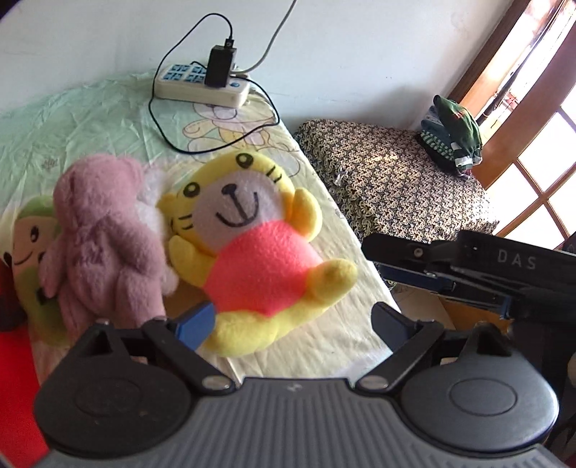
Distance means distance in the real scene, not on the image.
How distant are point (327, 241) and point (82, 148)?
363 millimetres

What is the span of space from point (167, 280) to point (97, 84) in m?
0.468

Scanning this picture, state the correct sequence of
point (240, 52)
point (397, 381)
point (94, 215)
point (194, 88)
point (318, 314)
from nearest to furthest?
point (397, 381)
point (94, 215)
point (318, 314)
point (194, 88)
point (240, 52)

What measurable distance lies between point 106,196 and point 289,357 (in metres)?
0.199

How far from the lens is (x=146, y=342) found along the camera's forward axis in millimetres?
81

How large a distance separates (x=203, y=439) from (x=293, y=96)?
75.6 centimetres

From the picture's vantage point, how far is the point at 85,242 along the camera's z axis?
0.418 feet

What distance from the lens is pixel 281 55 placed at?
1.740 feet

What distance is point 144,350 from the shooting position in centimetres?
8.1

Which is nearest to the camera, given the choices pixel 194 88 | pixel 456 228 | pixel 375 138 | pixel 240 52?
pixel 194 88

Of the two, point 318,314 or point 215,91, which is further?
point 215,91

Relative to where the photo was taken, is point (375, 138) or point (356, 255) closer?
point (356, 255)

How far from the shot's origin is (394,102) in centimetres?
84.1

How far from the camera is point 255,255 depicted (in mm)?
198

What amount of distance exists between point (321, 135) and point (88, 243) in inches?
25.14

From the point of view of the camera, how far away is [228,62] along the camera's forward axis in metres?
0.334

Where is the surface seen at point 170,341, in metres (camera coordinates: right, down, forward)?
(-0.042, 0.034, 0.077)

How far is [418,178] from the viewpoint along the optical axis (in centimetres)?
73.3

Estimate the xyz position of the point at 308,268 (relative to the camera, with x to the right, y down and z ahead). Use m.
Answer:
(0.009, 0.022, 0.206)

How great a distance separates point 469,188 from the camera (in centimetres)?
86.3

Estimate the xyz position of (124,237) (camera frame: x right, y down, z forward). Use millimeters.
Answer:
(-105, -1, 138)

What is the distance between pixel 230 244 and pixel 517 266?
188 millimetres

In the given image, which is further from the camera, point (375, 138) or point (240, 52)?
point (375, 138)
